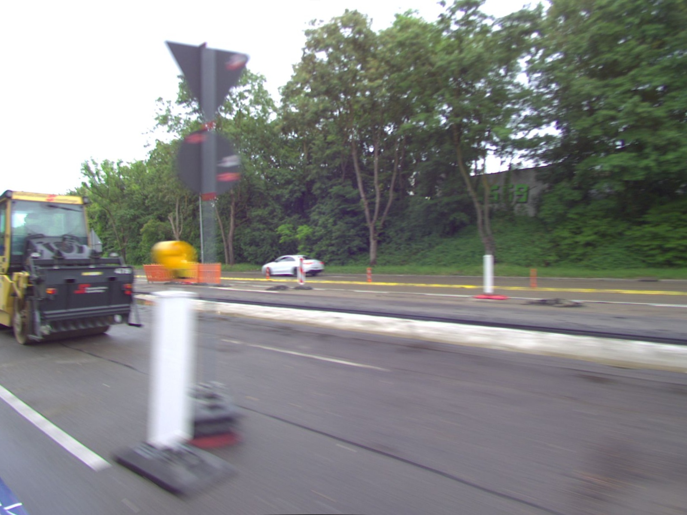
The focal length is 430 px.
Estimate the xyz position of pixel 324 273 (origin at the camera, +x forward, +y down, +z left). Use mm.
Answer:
(26885, 966, 1208)

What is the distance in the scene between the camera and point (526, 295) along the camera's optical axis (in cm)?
1385

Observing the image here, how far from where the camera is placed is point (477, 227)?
27.3m

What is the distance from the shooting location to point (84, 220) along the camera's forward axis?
914 cm

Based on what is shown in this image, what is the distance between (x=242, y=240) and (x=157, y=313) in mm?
25304

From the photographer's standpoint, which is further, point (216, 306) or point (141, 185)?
point (141, 185)

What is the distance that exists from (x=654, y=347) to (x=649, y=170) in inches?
610

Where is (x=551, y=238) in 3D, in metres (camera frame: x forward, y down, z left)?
(22.84, -0.95, -10.69)

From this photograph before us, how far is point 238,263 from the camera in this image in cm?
4069

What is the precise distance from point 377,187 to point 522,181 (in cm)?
1050

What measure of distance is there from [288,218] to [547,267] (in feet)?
67.3

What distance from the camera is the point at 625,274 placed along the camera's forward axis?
1956cm

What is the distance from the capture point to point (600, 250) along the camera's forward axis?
21.3 metres

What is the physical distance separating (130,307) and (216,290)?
34.0 feet

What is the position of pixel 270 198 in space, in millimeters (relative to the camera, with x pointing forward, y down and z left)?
(37424, -5051, 6439)

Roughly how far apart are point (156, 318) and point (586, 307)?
10.9m

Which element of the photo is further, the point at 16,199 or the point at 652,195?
the point at 652,195

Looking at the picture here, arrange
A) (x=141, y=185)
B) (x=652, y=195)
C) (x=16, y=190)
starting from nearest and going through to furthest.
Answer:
(x=16, y=190)
(x=652, y=195)
(x=141, y=185)

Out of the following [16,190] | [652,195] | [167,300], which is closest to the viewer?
[16,190]

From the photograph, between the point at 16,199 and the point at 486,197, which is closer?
the point at 16,199

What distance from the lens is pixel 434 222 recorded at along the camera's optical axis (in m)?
28.1

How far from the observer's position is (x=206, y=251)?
4397 cm

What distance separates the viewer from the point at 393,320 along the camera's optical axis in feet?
31.6
